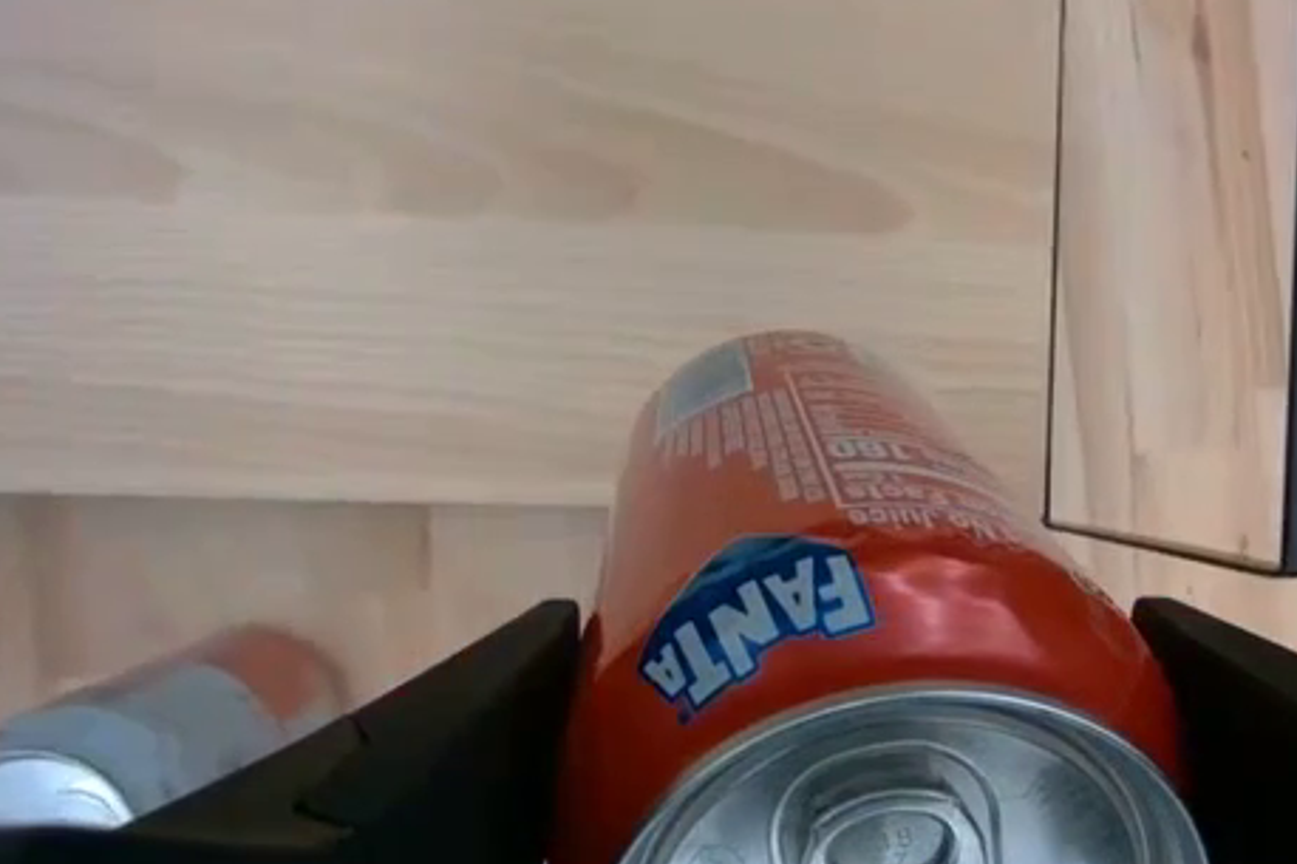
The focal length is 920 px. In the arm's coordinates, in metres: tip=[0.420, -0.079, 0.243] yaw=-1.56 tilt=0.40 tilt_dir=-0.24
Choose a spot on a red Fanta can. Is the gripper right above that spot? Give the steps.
Red Fanta can: pixel (859, 667)
Where the gripper would land: (873, 631)
Offset right in the picture ≈ -0.009 m
Offset up in the picture ≈ 0.003 m
Picture right, in the arm's axes = (cos(yaw), sin(yaw)) = (cos(-1.56), sin(-1.56)) = (0.011, -1.000)
Picture up, in the arm's axes = (-sin(yaw), cos(yaw)) = (1.000, 0.011)
Move = offset right × picture right + offset up × picture up = -0.009 × (0.011, -1.000) + 0.003 × (1.000, 0.011) = (0.003, 0.009) m
Target = tip + move = (0.420, -0.079) + (0.003, 0.009) = (0.423, -0.070) m
Distance to move = √(0.003² + 0.009²) = 0.009 m
Lined up (within 0.02 m)? 0.009 < 0.02, so yes
